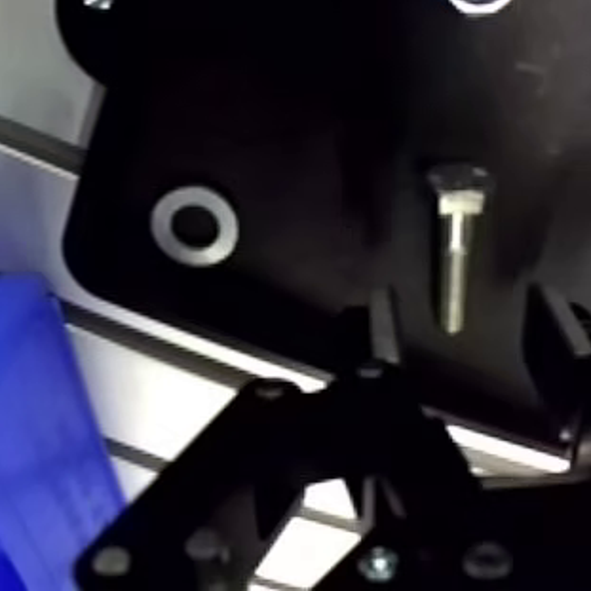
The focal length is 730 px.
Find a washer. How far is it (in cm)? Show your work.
Pixel: (198, 257)
Endpoints: (152, 227), (238, 227)
Span in the image = 238 - 152 = 86 px
Actual span: about 2.3 cm
Distance = focal length * actual span / span in the image = 730 * 2.3 / 86 = 19.5 cm
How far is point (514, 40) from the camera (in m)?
0.168
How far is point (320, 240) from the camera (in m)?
0.194
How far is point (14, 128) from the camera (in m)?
0.187
